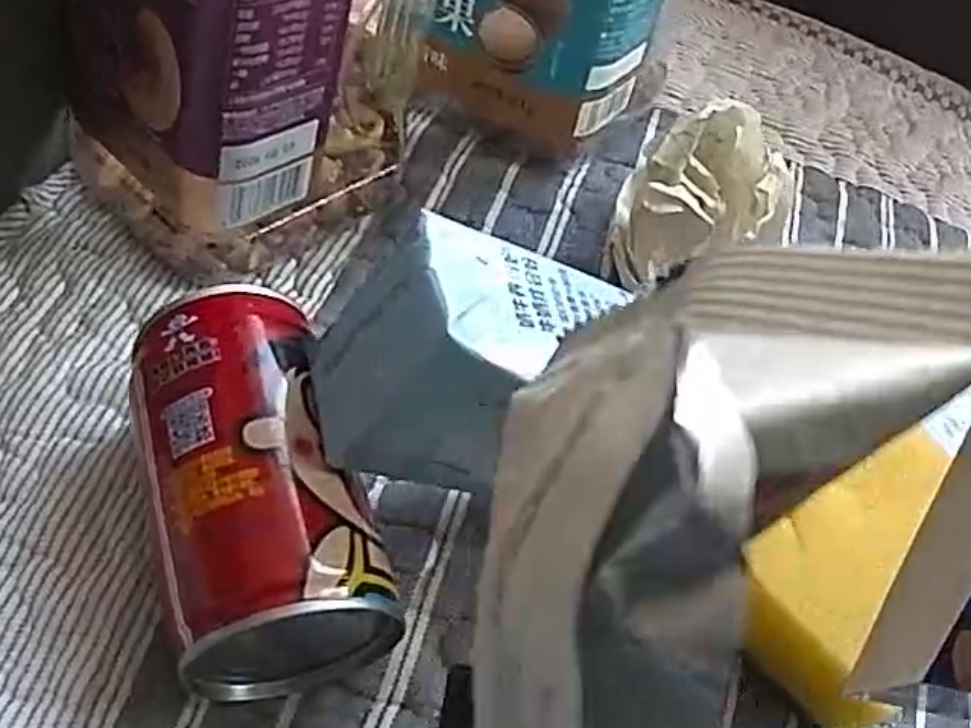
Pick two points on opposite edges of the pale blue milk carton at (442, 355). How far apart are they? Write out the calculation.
Physical span ~ 5.7 cm
Opposite edges: (359, 470), (521, 248)
Span in pixels = sqrt((521 - 359)**2 + (470 - 248)**2) = 275 px
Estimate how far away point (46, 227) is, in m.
0.267
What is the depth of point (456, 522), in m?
0.245
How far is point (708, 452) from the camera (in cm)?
6.0
